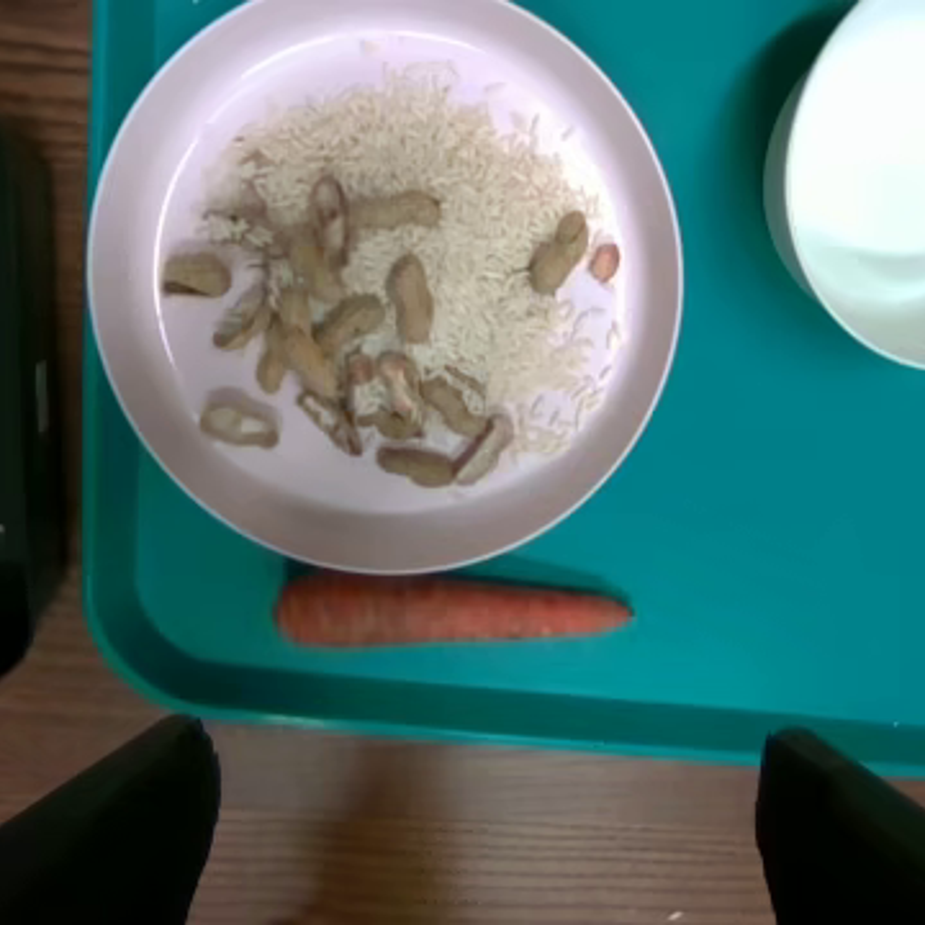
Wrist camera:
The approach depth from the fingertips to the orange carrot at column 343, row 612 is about 16.3 cm.
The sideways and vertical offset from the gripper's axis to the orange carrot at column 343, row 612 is 5.0 cm to the left and 9.9 cm down.
